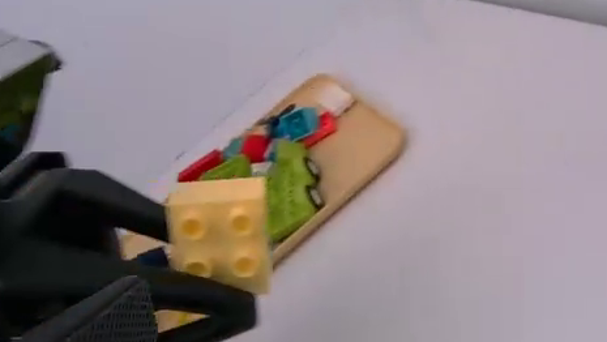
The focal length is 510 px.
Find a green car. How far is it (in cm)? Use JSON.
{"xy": [294, 200], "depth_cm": 48.5}
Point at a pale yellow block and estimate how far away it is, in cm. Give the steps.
Location: (216, 217)
Endpoints: (214, 180), (221, 281)
Size in pixels = √((221 − 214)² + (281 − 180)²) = 101 px
True size ≈ 3.6 cm
Distance from the camera = focal length × true size ÷ size in pixels = 510 × 3.6 ÷ 101 = 18.2 cm
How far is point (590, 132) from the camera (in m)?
0.389
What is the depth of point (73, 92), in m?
0.679
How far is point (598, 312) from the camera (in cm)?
28.7
